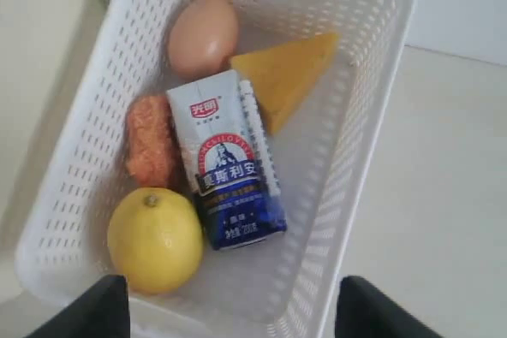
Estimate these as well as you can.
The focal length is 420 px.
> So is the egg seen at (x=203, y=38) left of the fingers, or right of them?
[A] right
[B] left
B
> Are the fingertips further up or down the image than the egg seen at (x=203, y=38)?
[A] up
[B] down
B
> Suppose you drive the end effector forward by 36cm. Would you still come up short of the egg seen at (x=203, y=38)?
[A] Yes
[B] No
B
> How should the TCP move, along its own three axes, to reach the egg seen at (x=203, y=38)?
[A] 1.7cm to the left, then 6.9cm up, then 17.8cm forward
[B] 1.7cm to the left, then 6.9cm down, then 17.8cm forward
A
